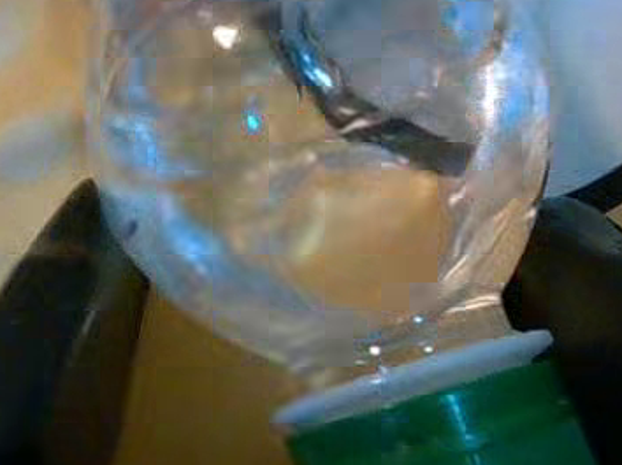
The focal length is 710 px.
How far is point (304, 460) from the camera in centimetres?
7.0

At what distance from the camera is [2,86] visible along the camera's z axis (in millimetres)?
116

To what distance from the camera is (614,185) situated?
0.335ft

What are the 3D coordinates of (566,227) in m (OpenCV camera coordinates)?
(0.027, -0.001, 0.076)

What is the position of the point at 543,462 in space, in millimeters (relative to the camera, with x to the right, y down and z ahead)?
(21, 20, 67)

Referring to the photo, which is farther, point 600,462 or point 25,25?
point 25,25

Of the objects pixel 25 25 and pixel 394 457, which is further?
pixel 25 25

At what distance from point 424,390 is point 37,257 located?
0.04m

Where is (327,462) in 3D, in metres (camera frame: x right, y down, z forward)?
(0.001, 0.021, 0.070)

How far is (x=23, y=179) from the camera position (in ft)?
0.36

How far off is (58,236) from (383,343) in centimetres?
3.6

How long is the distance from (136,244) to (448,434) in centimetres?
3.9

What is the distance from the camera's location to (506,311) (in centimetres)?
8.5

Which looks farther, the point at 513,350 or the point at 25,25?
the point at 25,25

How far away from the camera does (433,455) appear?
6.9cm

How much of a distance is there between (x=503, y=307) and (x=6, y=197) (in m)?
0.07

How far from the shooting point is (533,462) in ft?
0.22

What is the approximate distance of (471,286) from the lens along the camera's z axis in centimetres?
8.0

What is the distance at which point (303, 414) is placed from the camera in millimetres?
69
